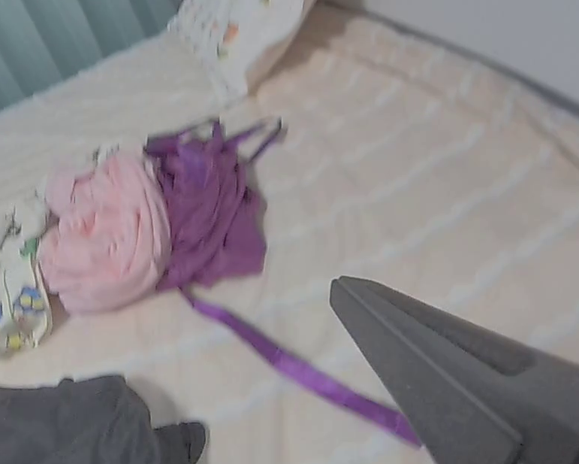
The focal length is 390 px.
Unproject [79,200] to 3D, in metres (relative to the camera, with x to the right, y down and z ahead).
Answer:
(-0.278, -0.030, 0.482)

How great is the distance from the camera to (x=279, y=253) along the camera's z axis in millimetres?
444

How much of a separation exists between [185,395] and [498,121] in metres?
0.46

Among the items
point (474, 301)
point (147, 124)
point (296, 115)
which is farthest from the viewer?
point (147, 124)

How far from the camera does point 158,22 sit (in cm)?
139.3

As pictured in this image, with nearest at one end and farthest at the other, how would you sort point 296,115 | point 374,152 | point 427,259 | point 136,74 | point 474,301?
point 474,301 < point 427,259 < point 374,152 < point 296,115 < point 136,74

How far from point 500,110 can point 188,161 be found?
404 mm

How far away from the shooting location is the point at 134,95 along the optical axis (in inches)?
32.99

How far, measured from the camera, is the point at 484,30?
0.50 meters

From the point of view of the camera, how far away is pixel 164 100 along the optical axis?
776 millimetres

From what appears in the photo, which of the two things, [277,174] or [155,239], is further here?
[277,174]

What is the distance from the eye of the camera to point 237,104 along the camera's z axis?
0.68 meters

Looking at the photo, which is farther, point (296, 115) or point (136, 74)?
point (136, 74)

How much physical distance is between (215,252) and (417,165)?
10.09 inches

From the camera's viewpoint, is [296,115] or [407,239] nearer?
[407,239]

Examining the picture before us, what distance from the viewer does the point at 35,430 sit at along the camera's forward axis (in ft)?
1.02

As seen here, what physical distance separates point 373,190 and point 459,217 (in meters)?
0.10

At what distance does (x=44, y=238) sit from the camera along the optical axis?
1.491 ft

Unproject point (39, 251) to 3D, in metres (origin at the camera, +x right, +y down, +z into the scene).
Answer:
(-0.305, 0.043, 0.436)

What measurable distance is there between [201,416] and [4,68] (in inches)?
64.34

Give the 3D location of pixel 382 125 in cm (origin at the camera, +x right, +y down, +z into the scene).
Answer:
(13.2, -13.7, 54.5)

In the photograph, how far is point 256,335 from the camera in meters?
0.38

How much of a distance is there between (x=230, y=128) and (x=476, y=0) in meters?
0.42
